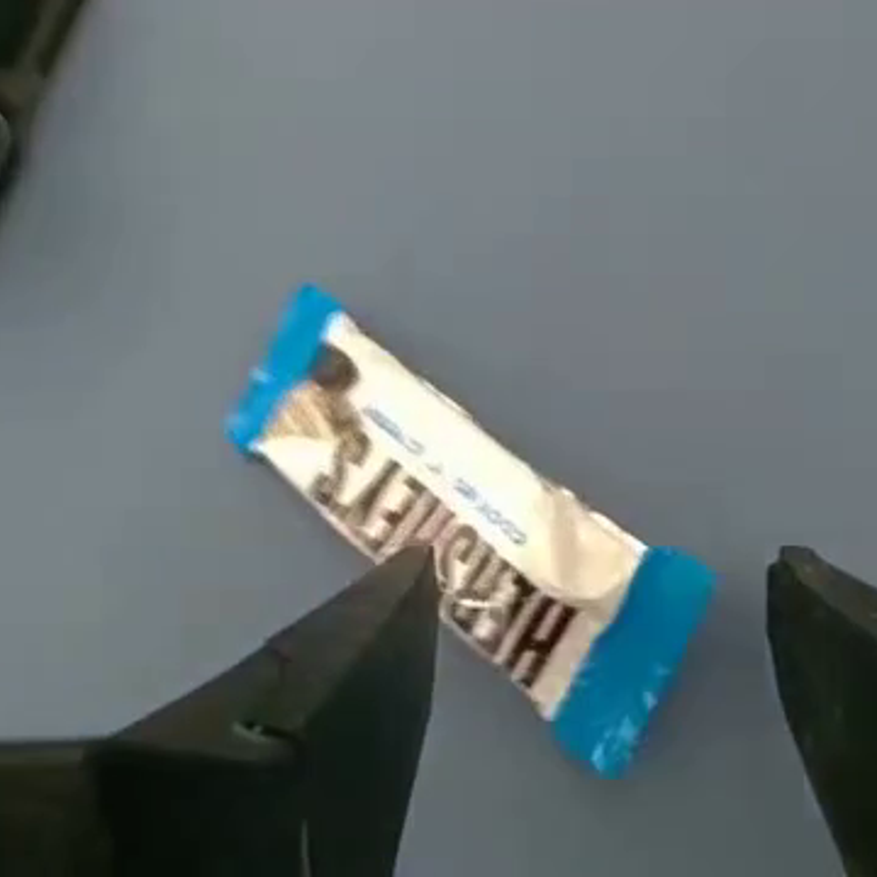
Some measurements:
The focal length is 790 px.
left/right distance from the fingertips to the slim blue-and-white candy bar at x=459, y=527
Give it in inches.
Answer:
0.9 left
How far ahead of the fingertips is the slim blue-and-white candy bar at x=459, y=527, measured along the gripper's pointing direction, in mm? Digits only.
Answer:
12
